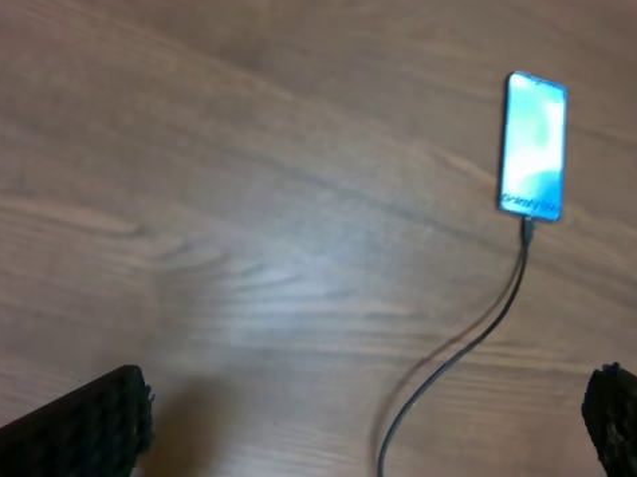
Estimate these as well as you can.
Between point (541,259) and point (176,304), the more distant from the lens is point (541,259).
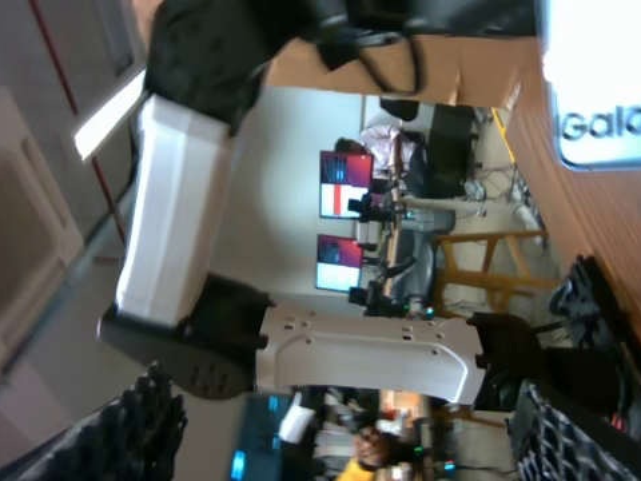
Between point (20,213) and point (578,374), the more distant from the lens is point (20,213).
